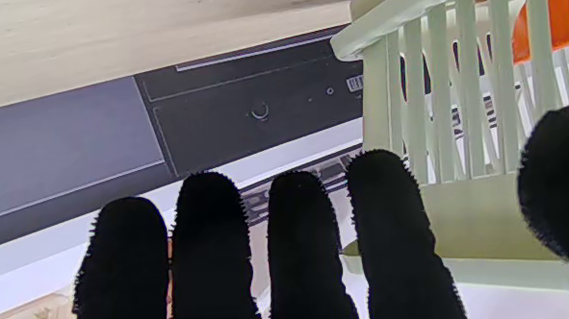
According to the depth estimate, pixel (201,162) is 21.2 in from the camera.
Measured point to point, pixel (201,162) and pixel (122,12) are 9.3 in apart.
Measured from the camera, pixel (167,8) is 13.4 in away.
